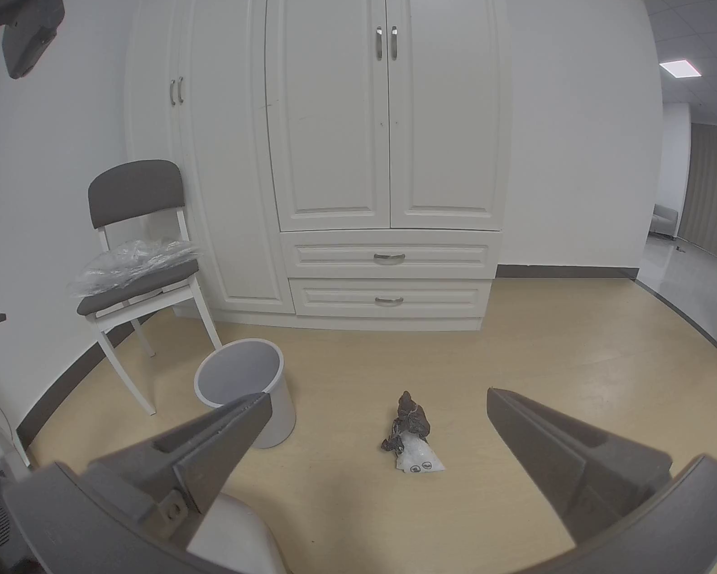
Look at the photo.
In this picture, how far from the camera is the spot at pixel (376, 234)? 78.2 centimetres.
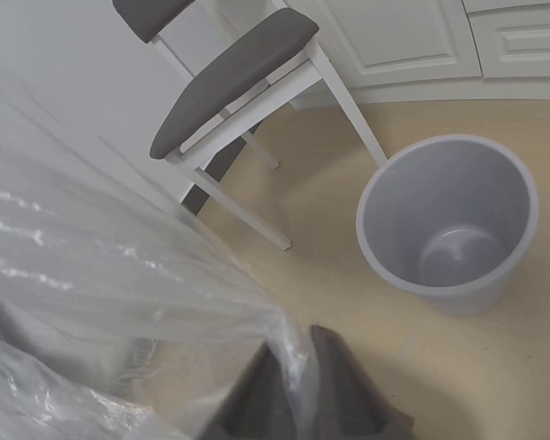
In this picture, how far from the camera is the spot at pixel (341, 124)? 90.3 centimetres.
